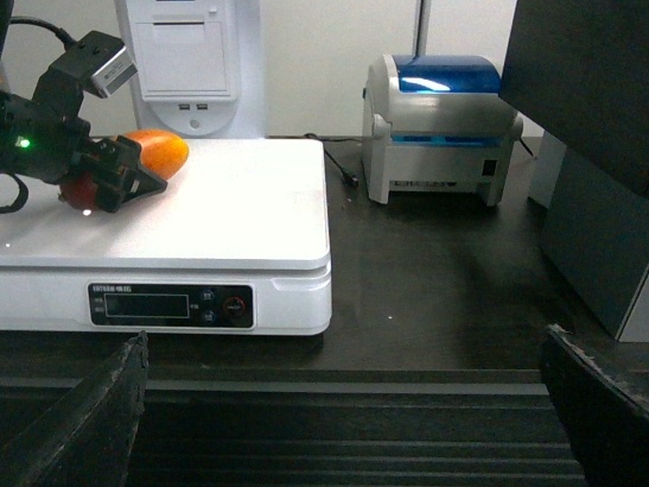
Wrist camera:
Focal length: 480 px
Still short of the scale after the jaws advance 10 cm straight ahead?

yes

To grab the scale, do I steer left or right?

left

